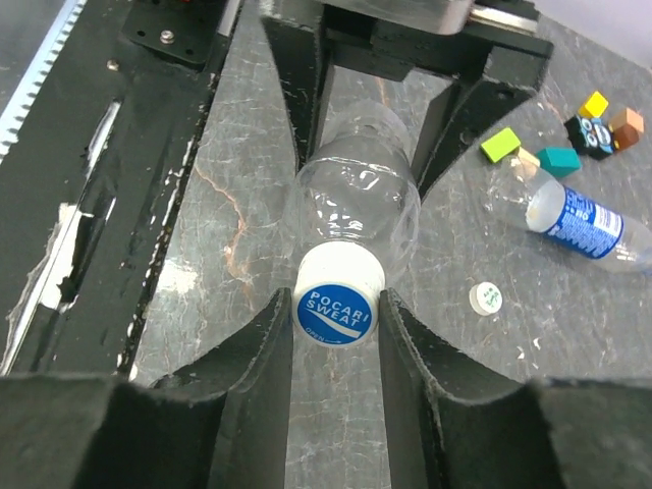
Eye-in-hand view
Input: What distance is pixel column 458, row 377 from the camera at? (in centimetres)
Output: 7.5
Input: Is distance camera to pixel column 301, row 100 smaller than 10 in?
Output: yes
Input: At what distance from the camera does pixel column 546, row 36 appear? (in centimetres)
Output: 61.7
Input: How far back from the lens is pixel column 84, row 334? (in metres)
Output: 0.293
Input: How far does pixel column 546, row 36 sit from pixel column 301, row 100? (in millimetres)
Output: 589
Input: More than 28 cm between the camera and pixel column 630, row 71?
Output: yes
